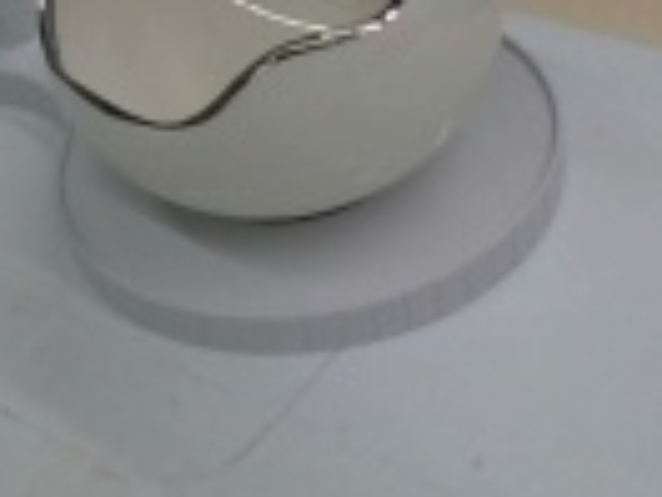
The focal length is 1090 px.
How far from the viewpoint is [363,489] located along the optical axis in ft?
0.914

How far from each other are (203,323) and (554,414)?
0.338ft

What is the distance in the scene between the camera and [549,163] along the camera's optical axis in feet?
1.124

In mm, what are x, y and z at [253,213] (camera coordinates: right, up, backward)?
(-22, 9, -309)

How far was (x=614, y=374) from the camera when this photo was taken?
0.296m

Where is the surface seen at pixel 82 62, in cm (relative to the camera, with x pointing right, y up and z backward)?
(-7.4, 5.5, -33.3)

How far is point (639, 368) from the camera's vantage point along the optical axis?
0.296m

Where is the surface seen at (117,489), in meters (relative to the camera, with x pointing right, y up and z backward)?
(-0.057, -0.065, -0.288)

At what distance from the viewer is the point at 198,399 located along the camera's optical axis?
0.307 m

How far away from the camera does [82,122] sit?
308 mm

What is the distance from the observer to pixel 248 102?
27.2 cm

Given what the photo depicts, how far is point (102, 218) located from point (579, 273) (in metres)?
0.149

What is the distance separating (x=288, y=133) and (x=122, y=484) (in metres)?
0.103

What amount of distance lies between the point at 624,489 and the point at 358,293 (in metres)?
0.091

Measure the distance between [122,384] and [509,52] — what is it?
17.8 centimetres

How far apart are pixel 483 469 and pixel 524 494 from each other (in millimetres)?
13

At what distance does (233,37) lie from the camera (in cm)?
37.3

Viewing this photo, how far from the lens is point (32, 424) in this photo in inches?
12.16
